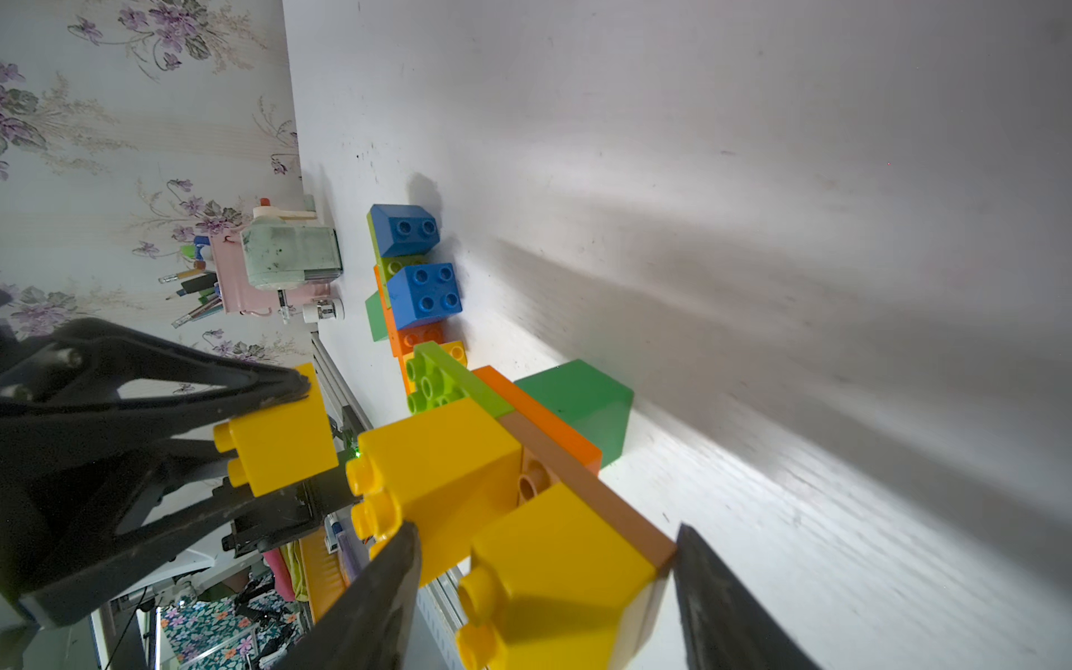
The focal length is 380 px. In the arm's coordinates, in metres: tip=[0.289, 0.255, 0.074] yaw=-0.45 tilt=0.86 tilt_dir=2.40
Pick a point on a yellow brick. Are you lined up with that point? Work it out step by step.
Yellow brick: at (433, 473)
Where the gripper would land, going straight down: (680, 446)
Offset right in the picture ≈ -0.021 m
Offset up in the picture ≈ 0.018 m (measured in the arm's xy plane; from this camera angle, the point appears below the landing spot)
Picture right, in the arm's axes = (cos(yaw), sin(yaw)) = (cos(-0.45), sin(-0.45)) = (0.900, -0.435)
Picture up, in the arm's axes = (-sin(yaw), cos(yaw)) = (0.435, 0.900)
Move = offset right · picture right + offset up · picture up = -0.021 · (0.900, -0.435) + 0.018 · (0.435, 0.900) = (-0.011, 0.025) m
New position = tip + move = (0.289, 0.255) + (-0.011, 0.025) = (0.278, 0.280) m
Distance to move = √((-0.011)² + 0.025²) = 0.027 m
Lined up (within 0.02 m)? 0.027 ≥ 0.02, so no
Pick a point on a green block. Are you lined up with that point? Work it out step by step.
Green block: at (589, 401)
Where the gripper would land, going straight down: (680, 446)
Offset right in the picture ≈ -0.028 m
Offset up in the picture ≈ 0.014 m
Picture right, in the arm's axes = (cos(yaw), sin(yaw)) = (cos(-0.45), sin(-0.45)) = (0.900, -0.435)
Picture up, in the arm's axes = (-sin(yaw), cos(yaw)) = (0.435, 0.900)
Move = offset right · picture right + offset up · picture up = -0.028 · (0.900, -0.435) + 0.014 · (0.435, 0.900) = (-0.019, 0.025) m
New position = tip + move = (0.289, 0.255) + (-0.019, 0.025) = (0.270, 0.280) m
Distance to move = √((-0.019)² + 0.025²) = 0.031 m
Lined up (within 0.02 m)? 0.031 ≥ 0.02, so no
